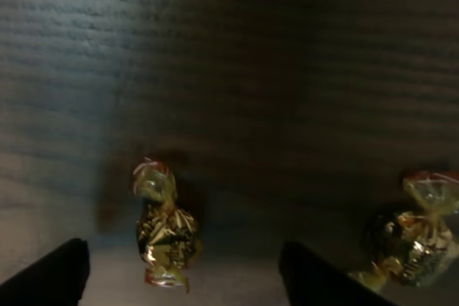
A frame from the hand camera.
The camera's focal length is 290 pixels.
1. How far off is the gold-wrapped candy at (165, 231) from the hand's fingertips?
1.0 centimetres
